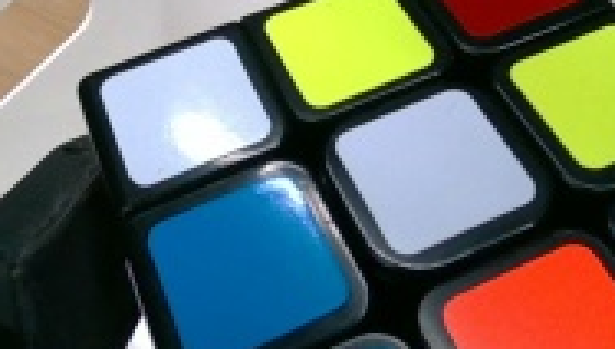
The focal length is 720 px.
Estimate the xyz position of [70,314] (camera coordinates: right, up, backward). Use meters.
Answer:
(-0.025, -0.015, -0.077)

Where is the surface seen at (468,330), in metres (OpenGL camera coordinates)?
(0.015, -0.015, -0.067)

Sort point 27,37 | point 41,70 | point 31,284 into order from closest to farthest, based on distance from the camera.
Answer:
point 31,284 → point 41,70 → point 27,37

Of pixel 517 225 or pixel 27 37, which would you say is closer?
pixel 517 225

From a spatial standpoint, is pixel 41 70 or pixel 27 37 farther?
pixel 27 37

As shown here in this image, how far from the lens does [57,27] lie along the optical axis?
0.363 m

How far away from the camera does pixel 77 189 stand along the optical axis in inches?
3.21

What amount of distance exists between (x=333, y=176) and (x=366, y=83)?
13mm

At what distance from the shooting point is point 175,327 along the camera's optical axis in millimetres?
70

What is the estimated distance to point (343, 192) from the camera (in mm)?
76

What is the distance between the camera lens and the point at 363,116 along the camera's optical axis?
0.265ft

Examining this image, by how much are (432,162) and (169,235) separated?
0.094 feet

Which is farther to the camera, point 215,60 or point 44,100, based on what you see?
point 44,100

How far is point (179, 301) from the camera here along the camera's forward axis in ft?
0.235

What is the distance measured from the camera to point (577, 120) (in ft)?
0.252

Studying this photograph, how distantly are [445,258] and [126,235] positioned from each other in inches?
1.31

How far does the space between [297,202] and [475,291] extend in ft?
0.067

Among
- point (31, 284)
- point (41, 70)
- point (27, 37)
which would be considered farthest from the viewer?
point (27, 37)

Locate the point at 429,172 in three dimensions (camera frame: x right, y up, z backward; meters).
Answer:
(0.013, 0.000, -0.076)

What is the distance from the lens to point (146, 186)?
0.079m

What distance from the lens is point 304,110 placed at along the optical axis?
8.2 centimetres

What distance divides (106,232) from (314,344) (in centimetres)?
3.1
